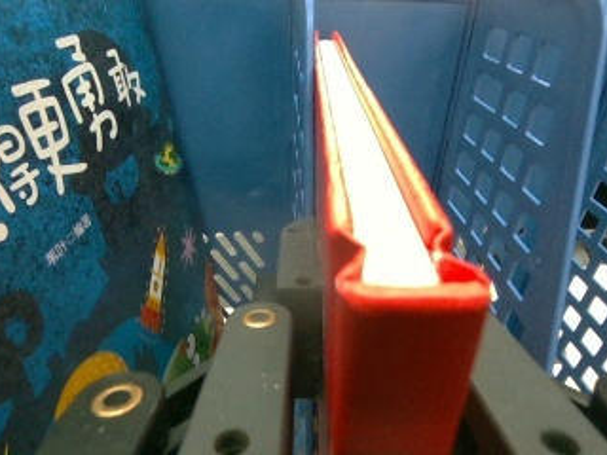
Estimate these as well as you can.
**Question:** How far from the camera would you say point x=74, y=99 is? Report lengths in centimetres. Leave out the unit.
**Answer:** 12.3

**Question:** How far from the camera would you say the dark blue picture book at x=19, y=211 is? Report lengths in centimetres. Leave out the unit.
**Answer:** 10.1

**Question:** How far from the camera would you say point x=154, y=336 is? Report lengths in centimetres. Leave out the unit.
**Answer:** 17.0

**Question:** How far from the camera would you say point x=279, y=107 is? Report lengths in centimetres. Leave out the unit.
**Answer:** 20.5

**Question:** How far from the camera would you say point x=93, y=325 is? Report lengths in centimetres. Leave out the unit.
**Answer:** 12.9

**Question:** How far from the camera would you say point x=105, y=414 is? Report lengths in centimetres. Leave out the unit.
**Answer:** 5.2

